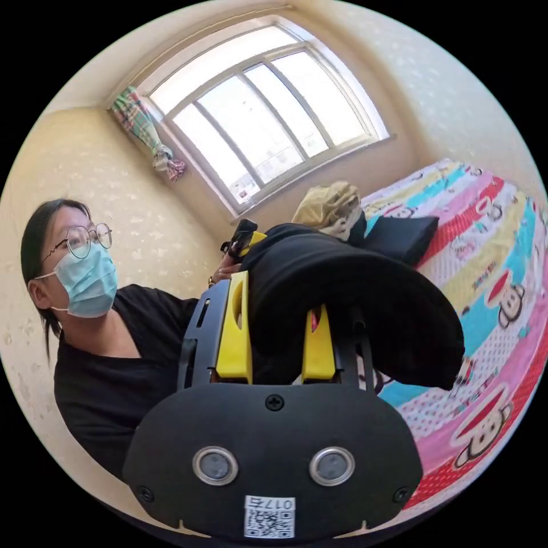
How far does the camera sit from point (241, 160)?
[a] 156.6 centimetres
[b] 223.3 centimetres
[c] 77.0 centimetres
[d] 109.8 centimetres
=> [d] 109.8 centimetres
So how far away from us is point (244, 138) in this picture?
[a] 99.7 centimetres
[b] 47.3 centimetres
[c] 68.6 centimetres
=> [a] 99.7 centimetres
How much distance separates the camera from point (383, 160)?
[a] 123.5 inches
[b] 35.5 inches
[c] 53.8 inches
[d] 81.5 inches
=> [b] 35.5 inches
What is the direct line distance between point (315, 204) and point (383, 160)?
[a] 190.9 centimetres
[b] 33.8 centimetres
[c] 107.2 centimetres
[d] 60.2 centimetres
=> [c] 107.2 centimetres
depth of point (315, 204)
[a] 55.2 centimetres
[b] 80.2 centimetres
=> [a] 55.2 centimetres
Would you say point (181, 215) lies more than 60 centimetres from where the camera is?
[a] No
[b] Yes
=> [b] Yes
